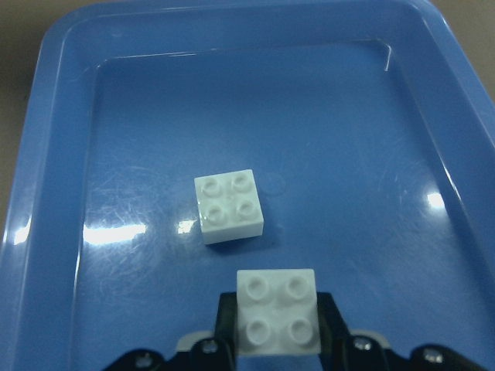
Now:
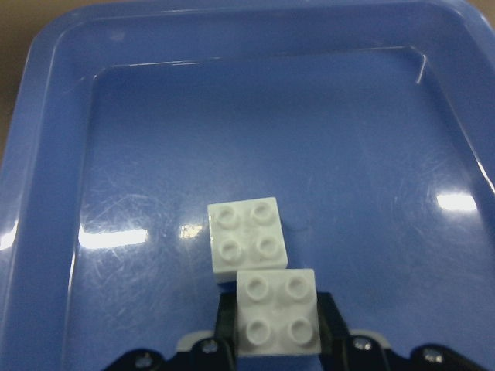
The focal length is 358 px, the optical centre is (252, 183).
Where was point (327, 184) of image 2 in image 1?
[300, 157]
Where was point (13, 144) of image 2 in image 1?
[30, 121]
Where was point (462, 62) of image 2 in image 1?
[420, 52]
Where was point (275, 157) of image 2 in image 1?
[255, 135]
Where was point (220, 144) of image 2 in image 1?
[207, 124]
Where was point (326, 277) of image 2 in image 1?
[296, 233]
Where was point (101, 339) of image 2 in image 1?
[106, 282]
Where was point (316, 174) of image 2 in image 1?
[291, 149]
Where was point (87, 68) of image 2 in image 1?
[92, 59]
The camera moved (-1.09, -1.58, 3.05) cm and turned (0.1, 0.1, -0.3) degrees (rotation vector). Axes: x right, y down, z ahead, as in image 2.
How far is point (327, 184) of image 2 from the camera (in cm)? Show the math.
Same point in image 1: (300, 157)
Lens distortion: small
Corrected for the turn = (300, 157) rotated by (-0.1, -0.1, 0.3) degrees = (299, 158)
Parallax in x = 299 - 327 = -28 px
Pixels from centre = 299 - 252 = 47 px
Depth = (focal length · move right - pixels from centre · move ahead) / parallax = (358 · (-1.09) - 47 · 3.05) / (-28) = (-390.22 - 143.35) / (-28) = -533.57 / (-28) = 19.1 cm
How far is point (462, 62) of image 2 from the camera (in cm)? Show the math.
Same point in image 1: (420, 52)
Lens distortion: small
Corrected for the turn = (420, 52) rotated by (-0.1, -0.1, 0.3) degrees = (420, 54)
Parallax in x = 420 - 462 = -42 px
Pixels from centre = 420 - 252 = 168 px
Depth = (focal length · move right - pixels from centre · move ahead) / parallax = (358 · (-1.09) - 168 · 3.05) / (-42) = (-390.22 - 512.4) / (-42) = -902.62 / (-42) = 21.5 cm
